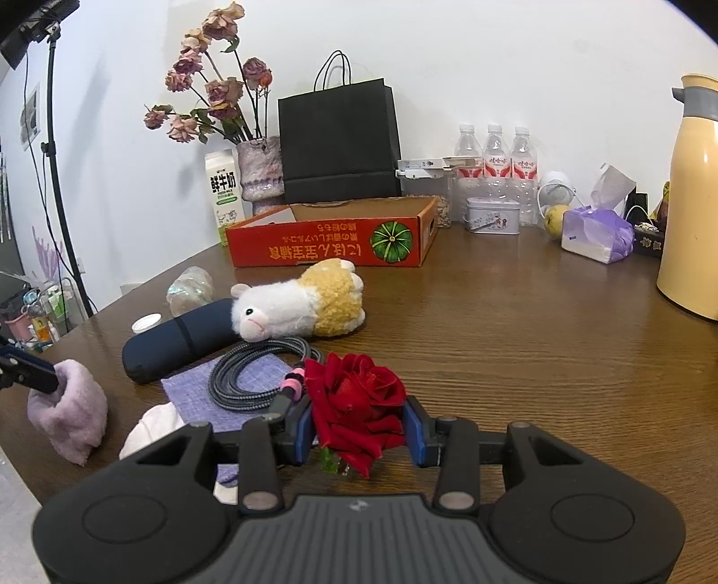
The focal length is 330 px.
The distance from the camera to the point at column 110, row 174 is 0.951 meters.
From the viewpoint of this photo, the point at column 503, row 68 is 0.534 meters away.
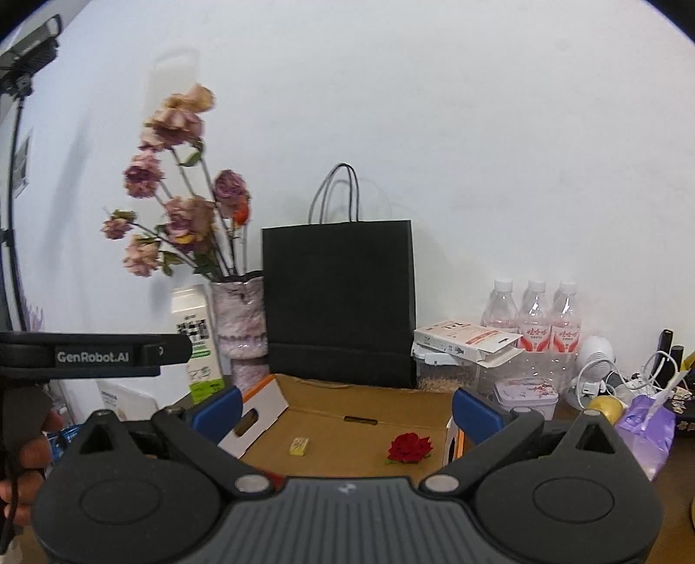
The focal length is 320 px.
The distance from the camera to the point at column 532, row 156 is 0.456 meters.
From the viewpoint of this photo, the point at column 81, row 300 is 0.938 meters away.
